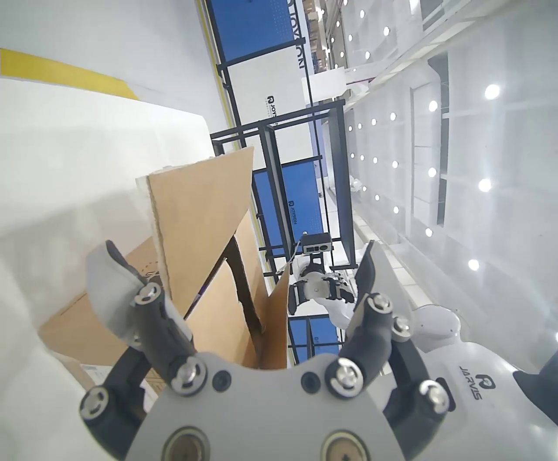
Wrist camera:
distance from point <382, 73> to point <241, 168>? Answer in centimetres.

619.7 centimetres

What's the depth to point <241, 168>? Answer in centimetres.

29.2 centimetres

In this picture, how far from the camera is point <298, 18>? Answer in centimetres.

227.0 centimetres

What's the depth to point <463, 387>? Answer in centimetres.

36.7 centimetres

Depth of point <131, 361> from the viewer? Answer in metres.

0.079 metres

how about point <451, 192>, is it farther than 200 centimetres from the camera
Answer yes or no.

Yes

